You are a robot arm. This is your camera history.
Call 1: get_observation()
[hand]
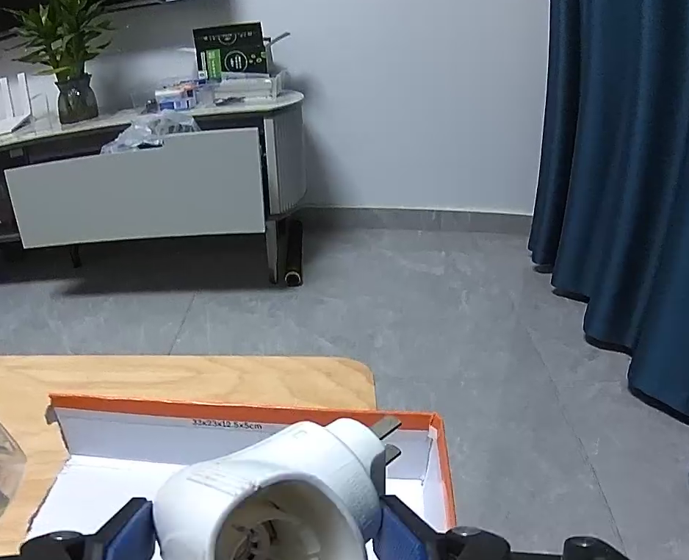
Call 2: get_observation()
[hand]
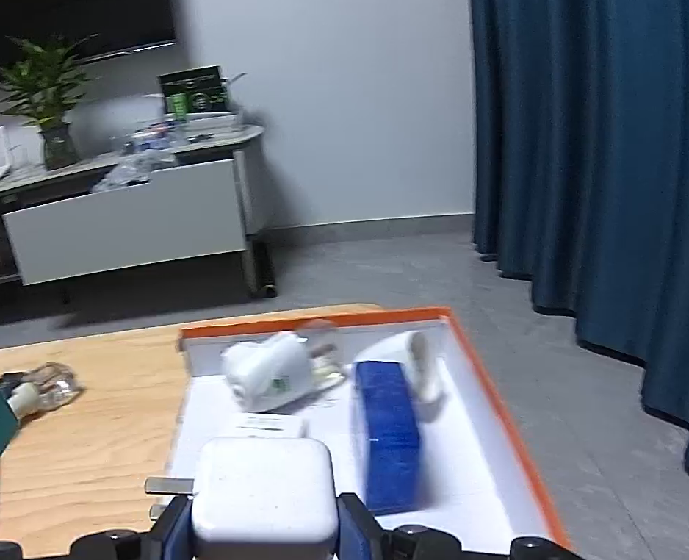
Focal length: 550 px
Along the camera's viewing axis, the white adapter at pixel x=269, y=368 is 0.40m out.
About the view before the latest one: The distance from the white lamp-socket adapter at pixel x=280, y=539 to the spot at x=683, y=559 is 0.87m.
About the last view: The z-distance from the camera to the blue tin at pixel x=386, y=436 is 0.31m.
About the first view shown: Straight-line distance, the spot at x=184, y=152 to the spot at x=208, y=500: 1.17m.
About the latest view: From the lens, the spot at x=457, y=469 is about 0.36m away.
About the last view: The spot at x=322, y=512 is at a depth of 0.11m.
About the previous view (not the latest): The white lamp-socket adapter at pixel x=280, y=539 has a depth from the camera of 0.11m.
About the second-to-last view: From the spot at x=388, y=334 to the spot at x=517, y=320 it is 0.33m.
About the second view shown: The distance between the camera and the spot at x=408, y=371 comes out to 0.40m.
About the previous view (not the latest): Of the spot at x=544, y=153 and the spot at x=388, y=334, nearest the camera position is the spot at x=388, y=334.
